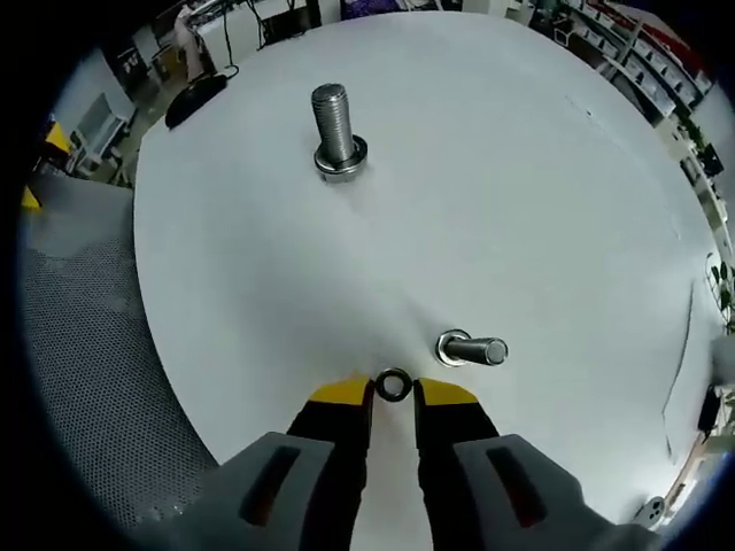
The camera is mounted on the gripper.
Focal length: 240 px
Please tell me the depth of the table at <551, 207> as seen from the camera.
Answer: 153 mm
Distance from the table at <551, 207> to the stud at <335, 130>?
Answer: 166 mm
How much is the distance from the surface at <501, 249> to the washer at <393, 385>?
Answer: 105 mm
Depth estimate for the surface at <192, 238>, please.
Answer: 147 mm
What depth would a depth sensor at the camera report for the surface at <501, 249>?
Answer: 143 mm
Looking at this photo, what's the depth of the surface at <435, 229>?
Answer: 146 mm
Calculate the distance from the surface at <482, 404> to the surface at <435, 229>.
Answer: 110 mm
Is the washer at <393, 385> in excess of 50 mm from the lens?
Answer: yep
